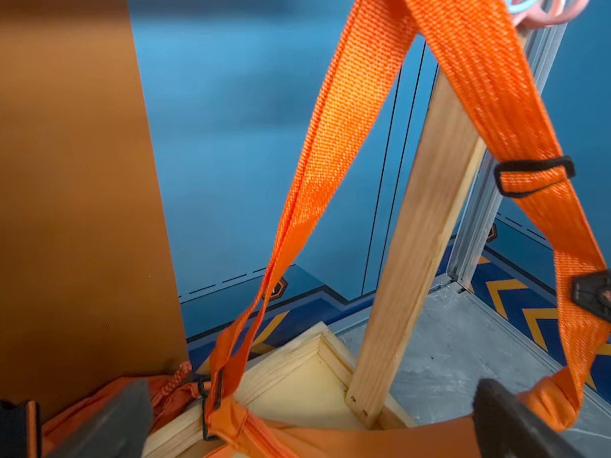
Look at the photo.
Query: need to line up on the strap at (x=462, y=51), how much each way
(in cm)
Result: 6.0 cm to the right, 8.0 cm up
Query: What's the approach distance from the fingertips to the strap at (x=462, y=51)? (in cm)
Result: 8.5 cm
